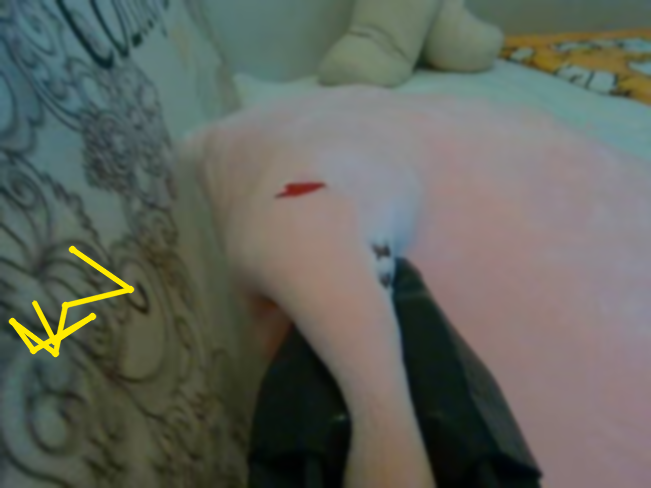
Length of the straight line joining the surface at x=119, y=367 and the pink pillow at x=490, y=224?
The distance is about 5.0in.

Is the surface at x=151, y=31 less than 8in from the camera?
No.

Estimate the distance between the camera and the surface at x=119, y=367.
Looks like 5.2in.

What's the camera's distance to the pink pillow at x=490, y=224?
Roughly 5.3in.

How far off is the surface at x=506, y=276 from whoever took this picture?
Around 4.8in.

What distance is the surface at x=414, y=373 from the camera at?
That's 2.4in.

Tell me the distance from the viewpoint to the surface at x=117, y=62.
9.3in or so.

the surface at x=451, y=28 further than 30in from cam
Yes.

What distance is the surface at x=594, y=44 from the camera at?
Somewhere near 48.5in.

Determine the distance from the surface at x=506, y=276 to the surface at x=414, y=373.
Around 2.9in.

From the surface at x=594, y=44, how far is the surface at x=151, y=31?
~53.4in

